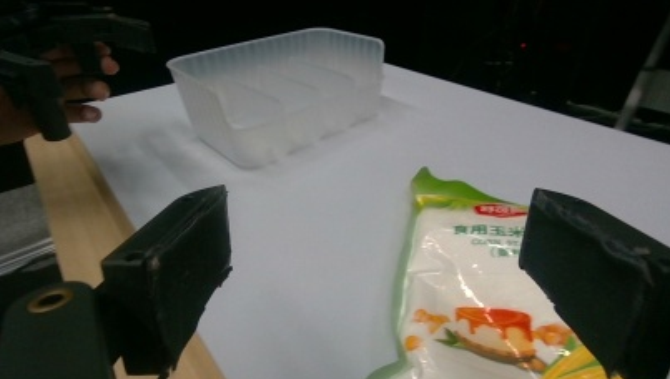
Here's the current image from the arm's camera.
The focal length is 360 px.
Prompt: Of the two, the point at (x=331, y=331) and the point at (x=444, y=353), which one is farther back? Return JSON.
Response: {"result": "point at (x=331, y=331)"}

Prompt: The point at (x=9, y=251) is how far from the point at (x=444, y=353)? Give it in metres. Return JSON.
Response: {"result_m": 1.456}

Prompt: What depth does the camera see the point at (x=497, y=308) at? Give it in metres. Return JSON.
Response: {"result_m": 0.211}

Prompt: Please estimate how far the point at (x=497, y=308) lies from the point at (x=331, y=331). Give it in metres. Return JSON.
Response: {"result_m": 0.101}

Prompt: How far away does the point at (x=476, y=354) sit from the point where this was shot? Give it in metres. Return JSON.
Response: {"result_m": 0.189}

Prompt: The point at (x=9, y=251) and the point at (x=155, y=117): which one is nearer to the camera? Return JSON.
Response: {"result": "point at (x=155, y=117)"}

Prompt: Where along the depth axis is the point at (x=632, y=196), counting from the camera? Give it in metres. Return JSON.
Response: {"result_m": 0.331}

Prompt: Estimate the real-world distance between the point at (x=476, y=354) and the point at (x=632, y=196). Give it in metres. Return JSON.
Response: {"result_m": 0.261}

